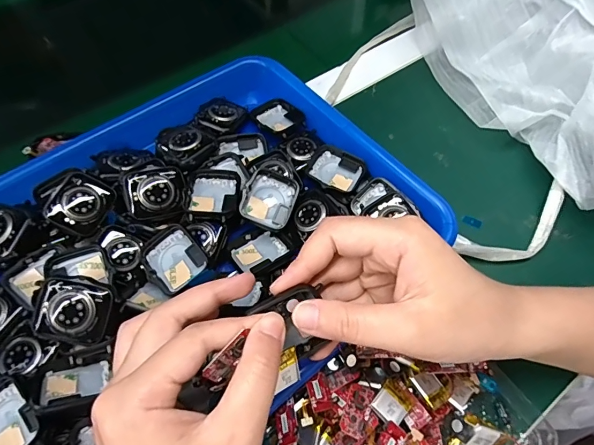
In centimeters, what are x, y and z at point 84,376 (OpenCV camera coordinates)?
(-12.4, 9.1, 24.4)

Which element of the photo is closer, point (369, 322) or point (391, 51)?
point (369, 322)

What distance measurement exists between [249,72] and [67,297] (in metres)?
0.235

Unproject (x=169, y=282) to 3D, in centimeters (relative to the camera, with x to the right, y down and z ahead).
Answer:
(-8.4, 4.0, 27.3)

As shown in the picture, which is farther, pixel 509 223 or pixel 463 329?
pixel 509 223

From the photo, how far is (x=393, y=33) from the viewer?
44.6 centimetres

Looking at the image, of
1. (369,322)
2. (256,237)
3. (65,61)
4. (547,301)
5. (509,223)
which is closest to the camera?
(369,322)

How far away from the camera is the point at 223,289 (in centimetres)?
21.2

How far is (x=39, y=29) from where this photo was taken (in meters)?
0.962

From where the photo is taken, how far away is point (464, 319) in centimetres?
19.2

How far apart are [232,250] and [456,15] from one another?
29.1cm

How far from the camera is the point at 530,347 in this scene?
0.203 metres

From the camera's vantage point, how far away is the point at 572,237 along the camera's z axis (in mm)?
321

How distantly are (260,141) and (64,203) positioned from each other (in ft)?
0.489

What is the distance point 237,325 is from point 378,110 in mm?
277

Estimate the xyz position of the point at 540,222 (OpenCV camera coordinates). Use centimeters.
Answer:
(19.8, 0.0, 32.7)

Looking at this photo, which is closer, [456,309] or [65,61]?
[456,309]

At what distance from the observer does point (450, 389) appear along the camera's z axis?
24.5 cm

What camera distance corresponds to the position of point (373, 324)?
18.8 centimetres

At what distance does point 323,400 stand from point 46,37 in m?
1.096

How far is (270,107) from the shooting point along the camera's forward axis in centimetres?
36.6

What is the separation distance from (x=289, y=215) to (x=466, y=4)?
10.11 inches

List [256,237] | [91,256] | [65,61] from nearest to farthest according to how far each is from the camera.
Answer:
[91,256]
[256,237]
[65,61]
